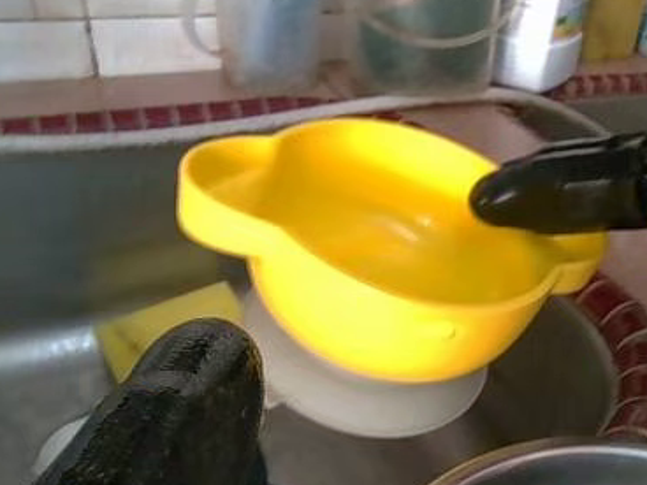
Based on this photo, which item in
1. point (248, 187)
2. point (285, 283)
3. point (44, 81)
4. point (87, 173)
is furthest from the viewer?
point (44, 81)

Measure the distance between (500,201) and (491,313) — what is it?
6.6 cm

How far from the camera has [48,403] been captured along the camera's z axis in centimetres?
46.6

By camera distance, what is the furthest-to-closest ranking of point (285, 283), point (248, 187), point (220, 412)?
point (248, 187) > point (285, 283) > point (220, 412)

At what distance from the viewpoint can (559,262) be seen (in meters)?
0.24

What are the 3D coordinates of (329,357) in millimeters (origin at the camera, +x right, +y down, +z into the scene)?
(2, 38, 236)

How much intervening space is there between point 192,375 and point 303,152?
20.7cm

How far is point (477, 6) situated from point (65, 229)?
294mm

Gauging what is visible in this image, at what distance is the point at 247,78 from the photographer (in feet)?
1.62

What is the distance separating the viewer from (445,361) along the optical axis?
0.22 m

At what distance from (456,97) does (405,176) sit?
0.21 m

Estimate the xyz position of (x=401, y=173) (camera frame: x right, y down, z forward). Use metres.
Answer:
(0.033, -0.029, 0.298)

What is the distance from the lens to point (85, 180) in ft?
1.48

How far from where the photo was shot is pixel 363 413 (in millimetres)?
264

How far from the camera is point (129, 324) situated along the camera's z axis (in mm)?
486

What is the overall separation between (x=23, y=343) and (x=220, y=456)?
1.433ft

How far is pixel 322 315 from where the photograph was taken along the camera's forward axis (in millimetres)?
223

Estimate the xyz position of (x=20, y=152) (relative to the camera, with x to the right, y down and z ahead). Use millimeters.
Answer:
(-168, -50, 430)

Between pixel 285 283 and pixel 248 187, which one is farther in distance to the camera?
pixel 248 187

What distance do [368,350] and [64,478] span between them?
0.527ft

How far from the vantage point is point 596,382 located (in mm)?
291

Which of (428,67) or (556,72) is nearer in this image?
(428,67)
